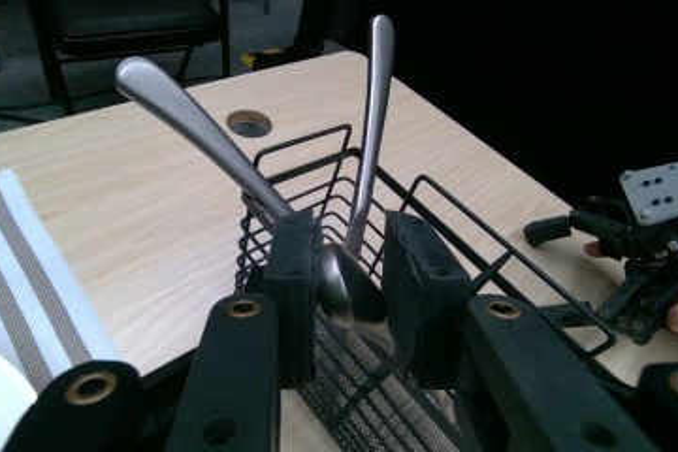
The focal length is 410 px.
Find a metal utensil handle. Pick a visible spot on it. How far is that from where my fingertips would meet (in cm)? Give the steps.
Where the fingertips would meet: at (351, 253), depth: about 11.4 cm
Metal utensil handle: at (145, 85), depth: about 16.1 cm
Forward = object depth - fingertip depth = 16.1 - 11.4 = 4.7 cm
Right of the fingertips: about -7.7 cm
Down from the fingertips: about -6.3 cm
Total distance = sqrt(forward^2 + right^2 + down^2) = sqrt(4.7^2 + (-7.7)^2 + (-6.3)^2) = 11.0 cm
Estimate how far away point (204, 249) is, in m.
0.327
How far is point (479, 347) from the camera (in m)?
0.066
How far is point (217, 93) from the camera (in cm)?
46.8
